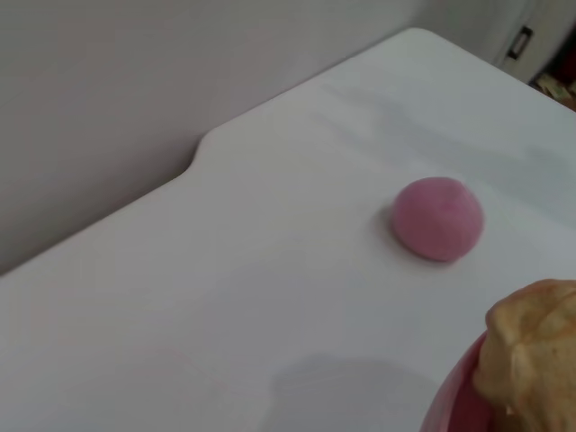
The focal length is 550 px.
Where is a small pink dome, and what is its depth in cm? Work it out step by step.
Pixel: (436, 213)
Edges: (397, 197), (478, 238)
Size in pixels = √((478 − 397)² + (238 − 197)²) = 91 px
Physical size ≈ 6.4 cm
Depth = focal length × physical size ÷ size in pixels = 550 × 6.4 ÷ 91 = 38.7 cm
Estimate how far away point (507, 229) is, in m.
0.46
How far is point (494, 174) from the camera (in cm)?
50.8
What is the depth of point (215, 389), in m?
0.30
